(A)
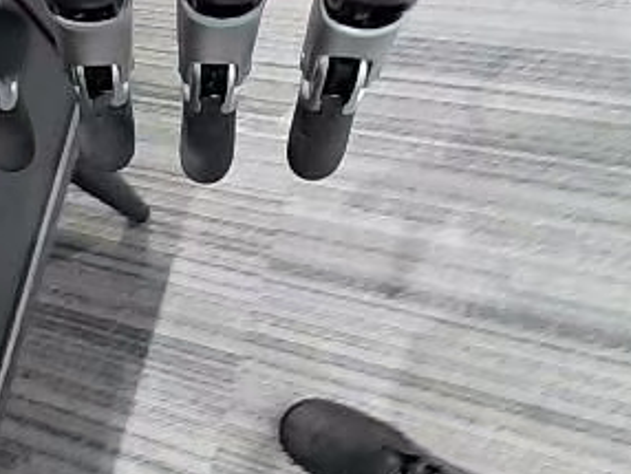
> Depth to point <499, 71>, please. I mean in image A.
About 62.3 centimetres
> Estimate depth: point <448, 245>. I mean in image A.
About 59.2 centimetres
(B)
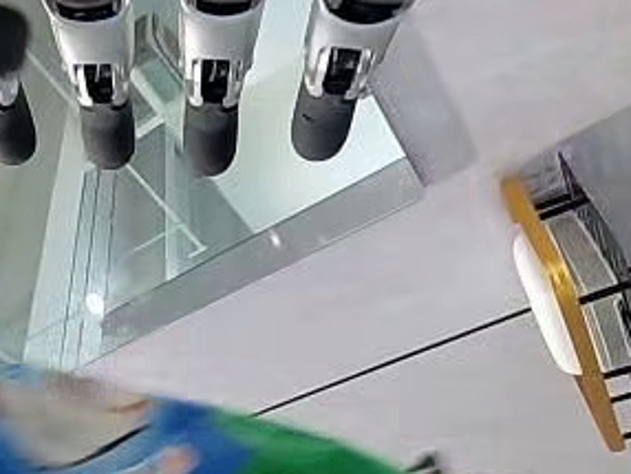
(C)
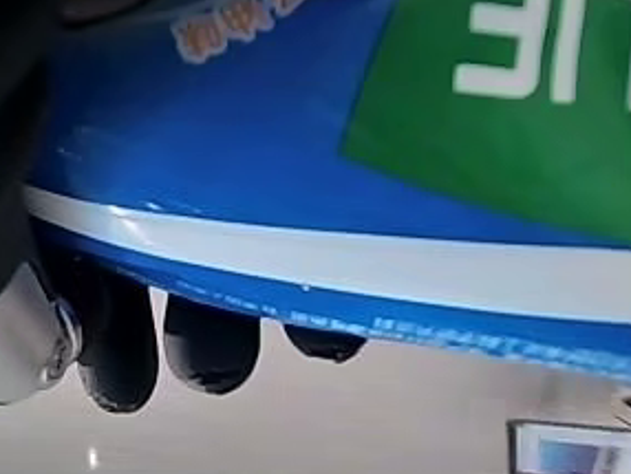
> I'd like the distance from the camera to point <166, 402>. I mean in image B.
About 17.5 centimetres
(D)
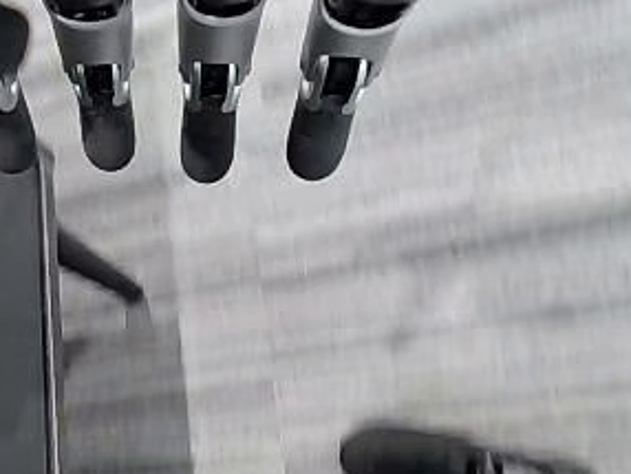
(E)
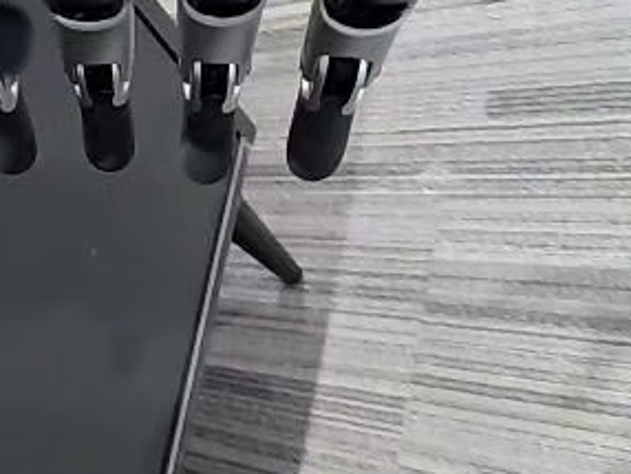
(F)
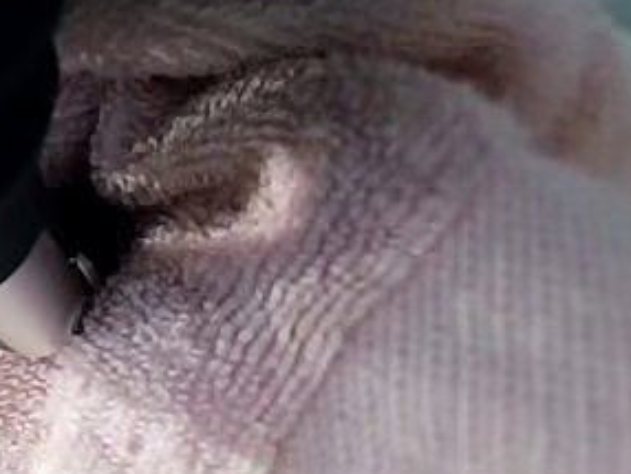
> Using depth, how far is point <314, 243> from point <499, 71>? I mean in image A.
About 19.4 centimetres
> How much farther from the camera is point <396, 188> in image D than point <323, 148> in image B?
44.4 centimetres
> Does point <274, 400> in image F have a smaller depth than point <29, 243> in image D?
Yep
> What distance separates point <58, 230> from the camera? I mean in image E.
About 34.2 centimetres
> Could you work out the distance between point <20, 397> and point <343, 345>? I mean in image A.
About 29.3 centimetres
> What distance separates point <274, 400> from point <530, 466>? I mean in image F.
About 3.5 centimetres
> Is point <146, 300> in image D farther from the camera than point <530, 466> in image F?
Yep
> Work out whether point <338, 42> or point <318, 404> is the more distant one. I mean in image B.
Point <318, 404>
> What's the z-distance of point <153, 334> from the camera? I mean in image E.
About 42.1 centimetres
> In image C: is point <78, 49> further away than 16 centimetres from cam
Nope
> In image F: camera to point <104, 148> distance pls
About 8.4 centimetres
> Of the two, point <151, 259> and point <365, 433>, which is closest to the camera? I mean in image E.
Point <151, 259>
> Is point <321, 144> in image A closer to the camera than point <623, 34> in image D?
Yep
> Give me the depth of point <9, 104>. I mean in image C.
About 7.6 centimetres
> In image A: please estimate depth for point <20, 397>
About 59.0 centimetres
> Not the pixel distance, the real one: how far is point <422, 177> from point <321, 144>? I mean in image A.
About 44.4 centimetres
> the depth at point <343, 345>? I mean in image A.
About 57.9 centimetres
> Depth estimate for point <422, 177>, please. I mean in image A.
About 60.7 centimetres
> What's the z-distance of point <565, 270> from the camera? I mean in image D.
About 59.1 centimetres
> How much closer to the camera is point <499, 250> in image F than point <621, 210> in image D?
50.2 centimetres
